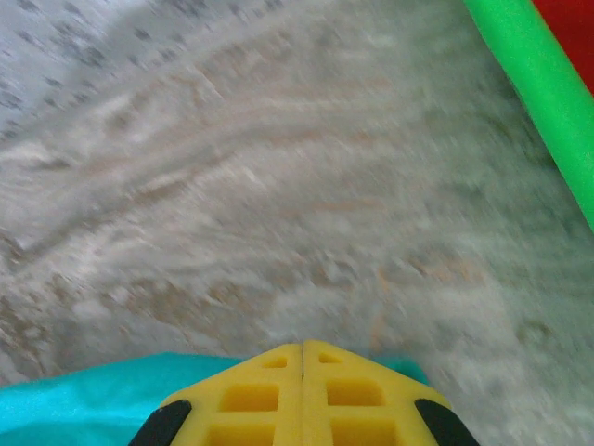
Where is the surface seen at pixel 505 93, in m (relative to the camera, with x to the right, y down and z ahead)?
(0.121, -0.076, 0.209)

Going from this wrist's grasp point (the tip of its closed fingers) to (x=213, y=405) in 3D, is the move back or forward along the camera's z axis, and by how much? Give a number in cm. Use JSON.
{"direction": "back", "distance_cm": 2.7}

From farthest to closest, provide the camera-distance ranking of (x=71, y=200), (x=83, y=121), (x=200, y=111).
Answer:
(x=83, y=121) > (x=71, y=200) > (x=200, y=111)

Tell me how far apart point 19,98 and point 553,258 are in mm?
487

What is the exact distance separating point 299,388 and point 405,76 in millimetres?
222

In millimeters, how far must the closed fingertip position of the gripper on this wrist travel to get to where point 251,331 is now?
138

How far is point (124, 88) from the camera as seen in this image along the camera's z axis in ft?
1.129

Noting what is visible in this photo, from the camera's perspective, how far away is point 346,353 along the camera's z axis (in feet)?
0.277

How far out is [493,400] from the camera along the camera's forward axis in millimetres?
169

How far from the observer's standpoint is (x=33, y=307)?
30.3cm

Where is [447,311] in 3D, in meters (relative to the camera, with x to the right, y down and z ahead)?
(0.078, 0.046, 0.188)

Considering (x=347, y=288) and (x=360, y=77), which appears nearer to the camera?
(x=347, y=288)

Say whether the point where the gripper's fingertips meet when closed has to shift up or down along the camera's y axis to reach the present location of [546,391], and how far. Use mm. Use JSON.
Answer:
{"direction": "down", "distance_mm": 41}

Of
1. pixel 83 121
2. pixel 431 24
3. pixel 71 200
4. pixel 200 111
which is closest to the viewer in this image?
pixel 431 24

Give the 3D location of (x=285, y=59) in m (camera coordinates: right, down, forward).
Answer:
(-0.010, -0.127, 0.280)

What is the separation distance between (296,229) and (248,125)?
9.4 cm

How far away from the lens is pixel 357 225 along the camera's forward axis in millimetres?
219

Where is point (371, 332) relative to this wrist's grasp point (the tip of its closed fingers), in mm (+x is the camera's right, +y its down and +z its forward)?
(39, 24, 105)

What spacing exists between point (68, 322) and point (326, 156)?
0.239m

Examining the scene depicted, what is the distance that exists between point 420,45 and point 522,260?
0.497 ft

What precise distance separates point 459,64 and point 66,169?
1.133ft

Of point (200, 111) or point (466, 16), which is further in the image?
point (200, 111)

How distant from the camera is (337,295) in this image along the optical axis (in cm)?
21.2

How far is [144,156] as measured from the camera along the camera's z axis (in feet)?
1.006

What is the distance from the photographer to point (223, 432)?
61 millimetres

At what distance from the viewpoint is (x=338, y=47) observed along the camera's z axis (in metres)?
0.264

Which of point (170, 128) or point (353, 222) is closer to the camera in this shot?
point (353, 222)
